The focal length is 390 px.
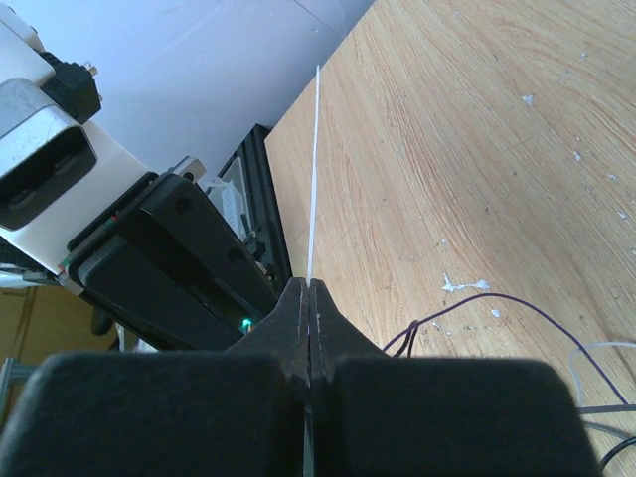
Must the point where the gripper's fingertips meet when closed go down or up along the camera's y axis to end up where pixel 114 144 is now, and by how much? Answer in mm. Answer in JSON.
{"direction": "up", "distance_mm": 60}

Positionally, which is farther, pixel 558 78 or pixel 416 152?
pixel 416 152

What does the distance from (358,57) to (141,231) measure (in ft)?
1.43

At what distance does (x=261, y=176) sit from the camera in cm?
62.8

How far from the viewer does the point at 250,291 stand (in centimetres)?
18.0

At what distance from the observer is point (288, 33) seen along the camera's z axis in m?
0.59

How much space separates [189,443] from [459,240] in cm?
32.3

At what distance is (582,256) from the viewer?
9.93 inches

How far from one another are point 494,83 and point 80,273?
34.1 centimetres

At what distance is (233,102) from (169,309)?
571 millimetres

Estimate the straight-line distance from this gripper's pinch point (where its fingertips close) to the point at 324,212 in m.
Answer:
0.34

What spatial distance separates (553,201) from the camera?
10.84 inches

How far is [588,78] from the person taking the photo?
0.906 ft

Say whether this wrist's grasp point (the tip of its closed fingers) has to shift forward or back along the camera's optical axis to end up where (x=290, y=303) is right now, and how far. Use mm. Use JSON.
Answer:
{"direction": "back", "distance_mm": 35}

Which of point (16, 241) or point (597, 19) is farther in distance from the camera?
point (597, 19)

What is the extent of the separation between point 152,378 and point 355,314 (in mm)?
376

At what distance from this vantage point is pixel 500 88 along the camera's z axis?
331mm

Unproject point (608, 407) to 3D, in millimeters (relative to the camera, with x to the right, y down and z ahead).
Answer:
(167, 97, 224)

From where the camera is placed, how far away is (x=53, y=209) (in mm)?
154

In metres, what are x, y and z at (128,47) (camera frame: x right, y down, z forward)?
(-0.276, -0.279, 0.556)

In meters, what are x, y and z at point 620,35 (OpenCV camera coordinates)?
(0.207, -0.142, 0.267)

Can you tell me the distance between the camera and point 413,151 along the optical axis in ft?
1.29

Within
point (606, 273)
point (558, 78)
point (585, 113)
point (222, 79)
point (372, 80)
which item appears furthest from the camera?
point (222, 79)

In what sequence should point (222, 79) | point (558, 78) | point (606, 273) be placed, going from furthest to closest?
point (222, 79) → point (558, 78) → point (606, 273)

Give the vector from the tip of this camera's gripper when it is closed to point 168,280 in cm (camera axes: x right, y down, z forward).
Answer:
(-5.9, -0.1, 1.7)

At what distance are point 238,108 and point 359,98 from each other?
0.27 metres

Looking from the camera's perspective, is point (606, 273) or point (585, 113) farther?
point (585, 113)
